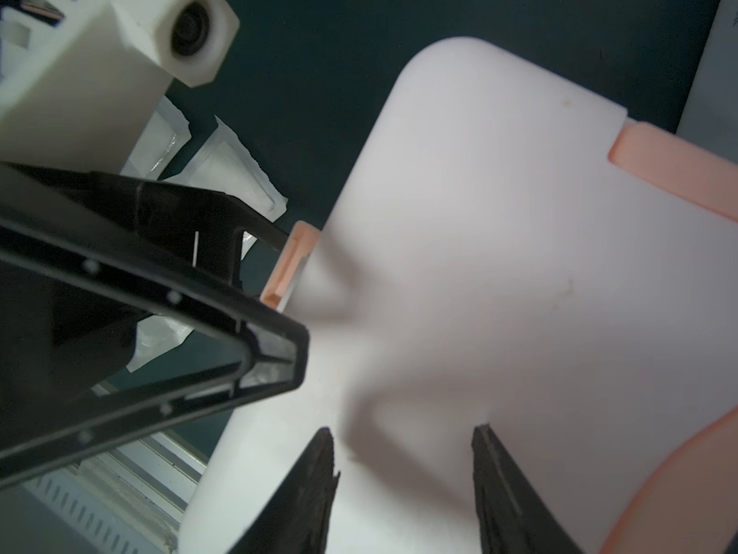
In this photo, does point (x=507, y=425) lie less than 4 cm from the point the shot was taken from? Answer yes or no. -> no
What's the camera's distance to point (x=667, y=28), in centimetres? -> 20.7
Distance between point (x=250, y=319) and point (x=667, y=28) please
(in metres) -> 0.331
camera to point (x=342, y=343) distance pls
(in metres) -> 0.110
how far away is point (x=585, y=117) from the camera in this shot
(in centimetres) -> 9.2
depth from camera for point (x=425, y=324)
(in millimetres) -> 103
